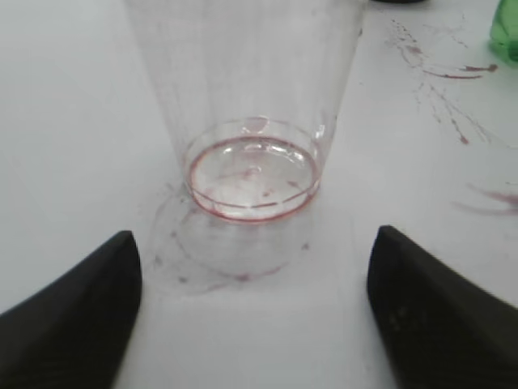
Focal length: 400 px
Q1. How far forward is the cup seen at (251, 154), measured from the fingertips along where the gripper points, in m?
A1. Approximately 0.053 m.

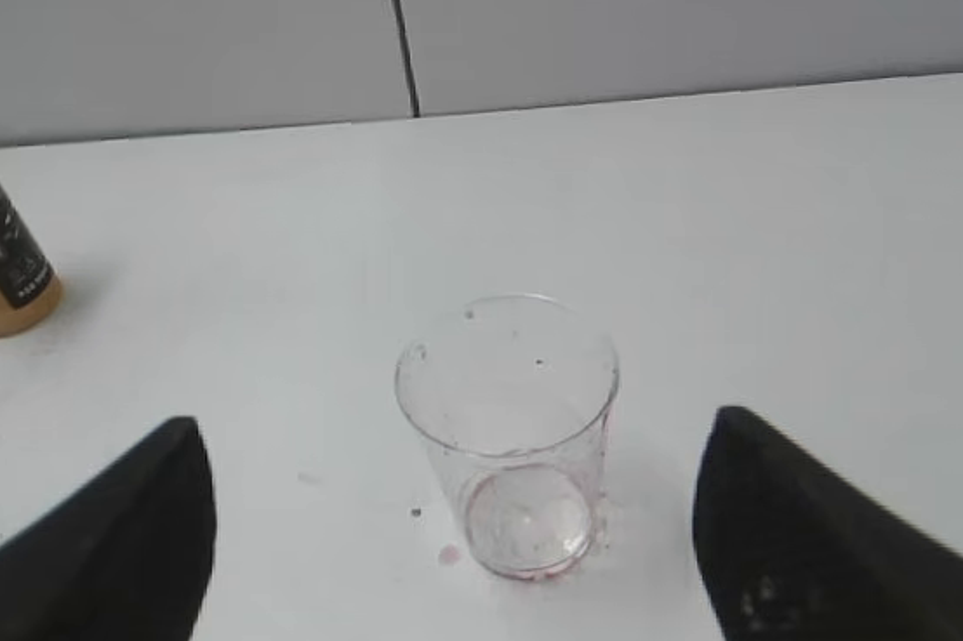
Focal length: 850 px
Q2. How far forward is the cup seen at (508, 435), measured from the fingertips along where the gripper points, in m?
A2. Approximately 0.207 m.

